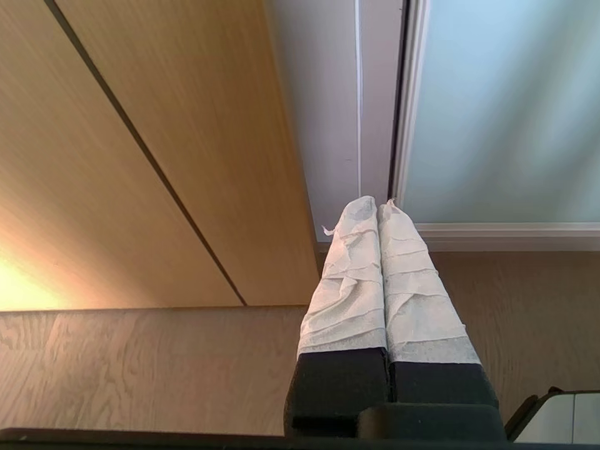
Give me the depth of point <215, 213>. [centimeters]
Maybe 53.3 cm.
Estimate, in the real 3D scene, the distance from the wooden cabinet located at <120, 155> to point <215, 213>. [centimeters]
roughly 13.1 cm
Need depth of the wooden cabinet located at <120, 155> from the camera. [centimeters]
Depth: 44.7 cm.
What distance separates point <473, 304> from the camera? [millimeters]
It's 781 mm away.
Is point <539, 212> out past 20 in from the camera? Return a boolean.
true
